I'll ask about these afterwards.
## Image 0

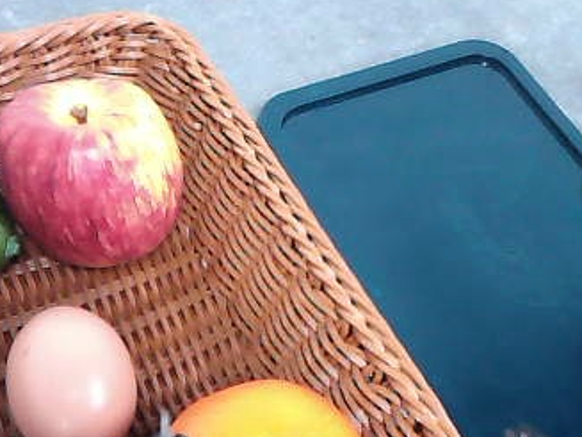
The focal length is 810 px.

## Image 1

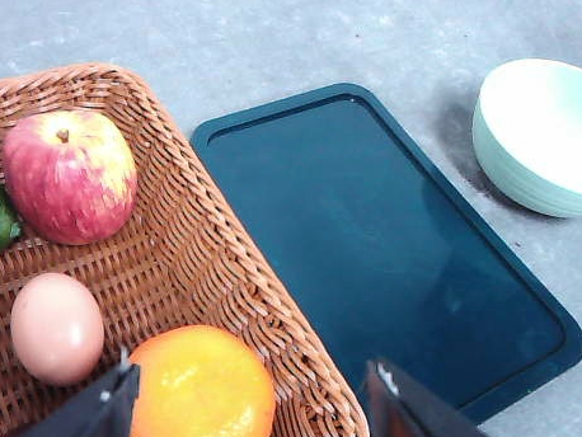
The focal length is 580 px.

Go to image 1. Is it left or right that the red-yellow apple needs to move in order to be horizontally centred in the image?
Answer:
right
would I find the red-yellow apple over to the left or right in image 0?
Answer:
left
